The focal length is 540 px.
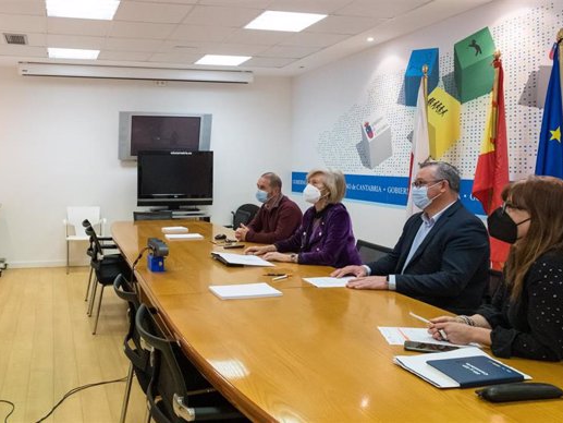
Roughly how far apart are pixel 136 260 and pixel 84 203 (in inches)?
184

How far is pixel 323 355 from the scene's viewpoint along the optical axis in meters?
1.71

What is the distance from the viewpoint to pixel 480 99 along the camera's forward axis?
4681mm

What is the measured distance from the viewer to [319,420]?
1291 mm

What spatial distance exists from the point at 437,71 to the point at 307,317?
3.80 metres

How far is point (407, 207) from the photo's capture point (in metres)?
5.18

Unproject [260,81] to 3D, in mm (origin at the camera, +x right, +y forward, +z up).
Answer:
(-316, 8230, 1967)

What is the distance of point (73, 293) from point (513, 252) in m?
4.99

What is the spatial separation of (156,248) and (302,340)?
1.39 meters

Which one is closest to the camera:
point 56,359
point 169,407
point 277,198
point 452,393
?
point 452,393

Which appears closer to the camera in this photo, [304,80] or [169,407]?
[169,407]

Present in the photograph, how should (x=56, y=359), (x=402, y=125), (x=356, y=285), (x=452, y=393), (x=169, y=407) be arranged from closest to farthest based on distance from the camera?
(x=452, y=393)
(x=169, y=407)
(x=356, y=285)
(x=56, y=359)
(x=402, y=125)

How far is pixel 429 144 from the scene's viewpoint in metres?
5.16

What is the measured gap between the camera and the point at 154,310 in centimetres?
266

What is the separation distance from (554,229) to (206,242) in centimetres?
279

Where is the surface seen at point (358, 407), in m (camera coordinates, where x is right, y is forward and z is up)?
(0.19, 1.36, -0.48)

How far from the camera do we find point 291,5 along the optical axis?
4517mm

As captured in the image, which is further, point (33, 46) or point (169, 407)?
point (33, 46)

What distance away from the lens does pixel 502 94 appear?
432 cm

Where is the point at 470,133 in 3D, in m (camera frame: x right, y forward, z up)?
(1.63, 4.80, 0.67)

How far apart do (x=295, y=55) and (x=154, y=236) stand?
3179mm

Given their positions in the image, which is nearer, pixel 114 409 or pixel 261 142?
pixel 114 409

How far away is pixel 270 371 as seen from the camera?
5.16 ft
